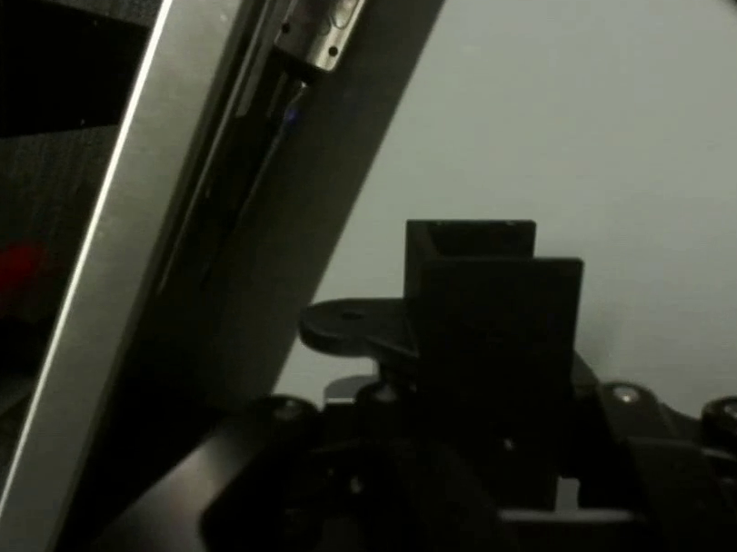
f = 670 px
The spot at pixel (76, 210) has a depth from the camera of 104.1 cm.
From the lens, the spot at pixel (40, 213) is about 104.6 cm away.
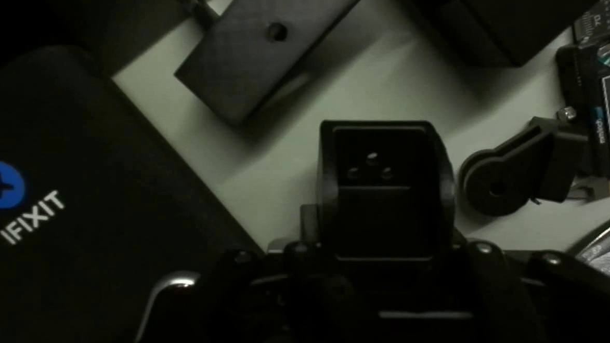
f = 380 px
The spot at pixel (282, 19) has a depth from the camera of 14.1 cm.
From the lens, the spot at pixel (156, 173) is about 17.3 cm away.
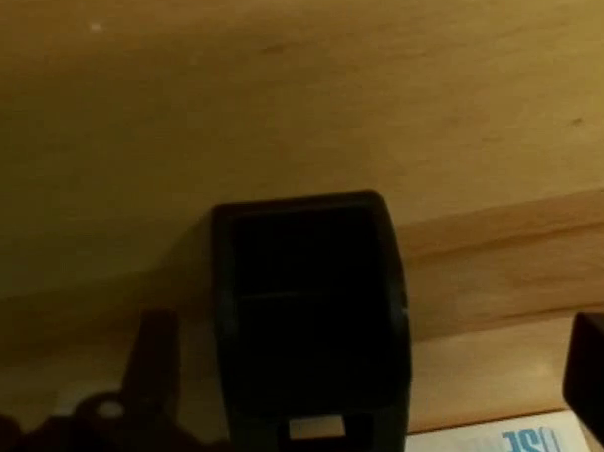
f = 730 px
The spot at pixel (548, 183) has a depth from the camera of 19.4 cm.
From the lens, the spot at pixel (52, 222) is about 18.9 cm away.
